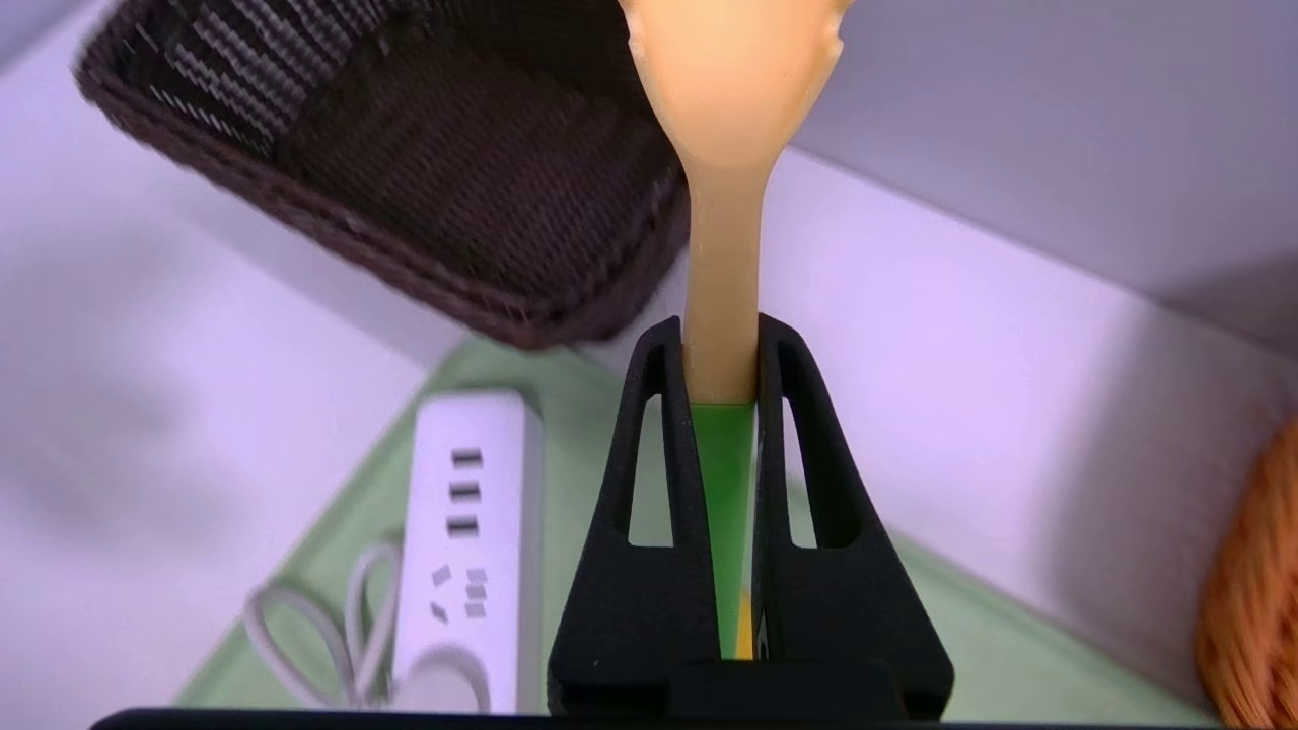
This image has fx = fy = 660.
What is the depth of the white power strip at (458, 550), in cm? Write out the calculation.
True size ≈ 5.3 cm
Edge pixels: (403, 550), (538, 552)
Size in pixels = √((538 − 403)² + (552 − 550)²) = 135 px
Distance from the camera = focal length × true size ÷ size in pixels = 660 × 5.3 ÷ 135 = 25.9 cm
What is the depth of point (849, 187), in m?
0.346
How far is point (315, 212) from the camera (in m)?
0.243
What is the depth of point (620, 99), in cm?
36.4
